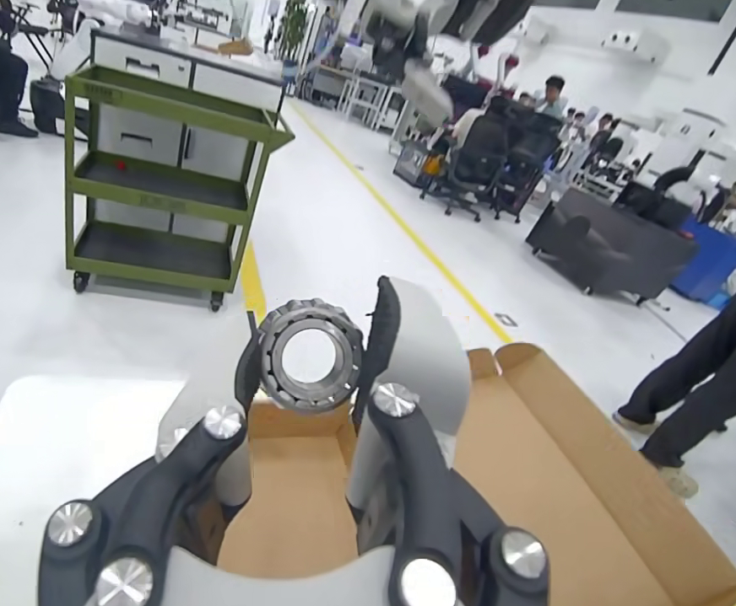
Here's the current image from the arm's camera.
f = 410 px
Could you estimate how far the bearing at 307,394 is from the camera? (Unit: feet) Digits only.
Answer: 0.4
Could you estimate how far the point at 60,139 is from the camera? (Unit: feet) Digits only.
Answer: 7.9
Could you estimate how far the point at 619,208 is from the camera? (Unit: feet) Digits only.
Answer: 10.6
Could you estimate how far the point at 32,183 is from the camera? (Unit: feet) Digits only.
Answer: 6.1
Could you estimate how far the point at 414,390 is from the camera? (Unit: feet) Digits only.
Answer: 0.3
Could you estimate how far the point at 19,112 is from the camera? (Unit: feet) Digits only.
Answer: 7.8
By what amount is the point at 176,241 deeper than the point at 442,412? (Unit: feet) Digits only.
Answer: 5.1
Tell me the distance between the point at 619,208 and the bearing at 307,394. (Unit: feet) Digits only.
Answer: 12.1
